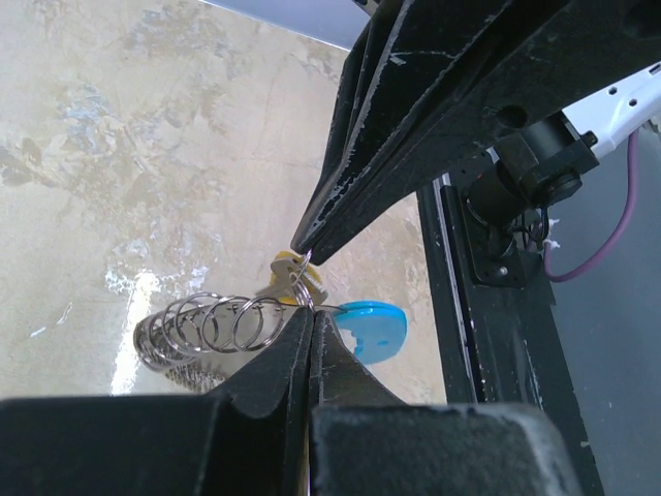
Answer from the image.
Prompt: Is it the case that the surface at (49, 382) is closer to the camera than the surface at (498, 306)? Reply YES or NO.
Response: YES.

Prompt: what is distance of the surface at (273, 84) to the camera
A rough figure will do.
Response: Approx. 47 centimeters.

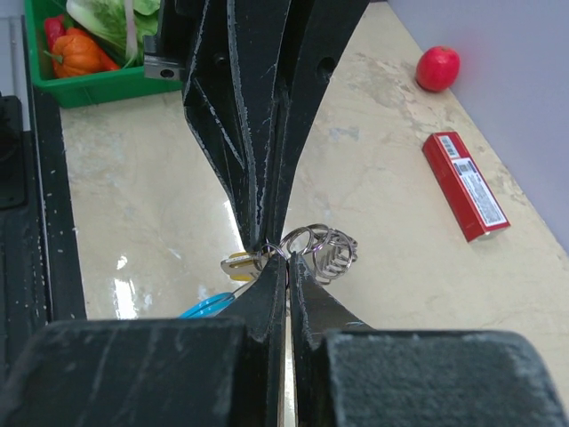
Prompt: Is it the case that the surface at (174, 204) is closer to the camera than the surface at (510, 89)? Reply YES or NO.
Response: YES.

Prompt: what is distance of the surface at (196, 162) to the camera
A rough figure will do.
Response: Approx. 54 centimeters.

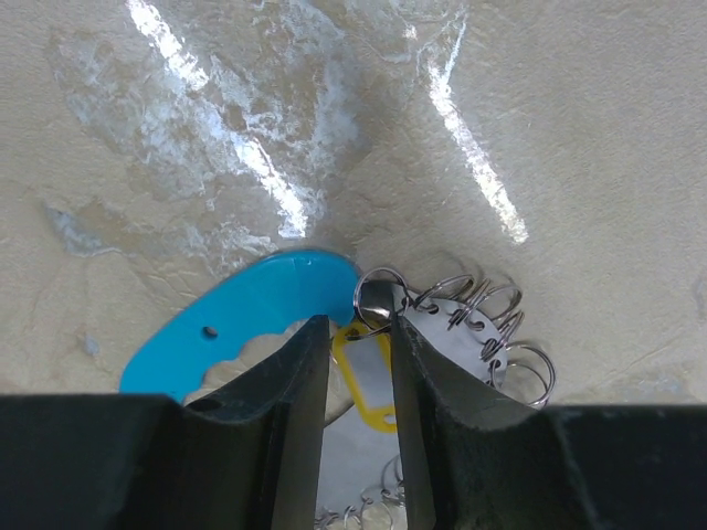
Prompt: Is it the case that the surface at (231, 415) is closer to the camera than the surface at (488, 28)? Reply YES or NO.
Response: YES.

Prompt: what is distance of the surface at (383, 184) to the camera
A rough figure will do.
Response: Approx. 14 centimeters.

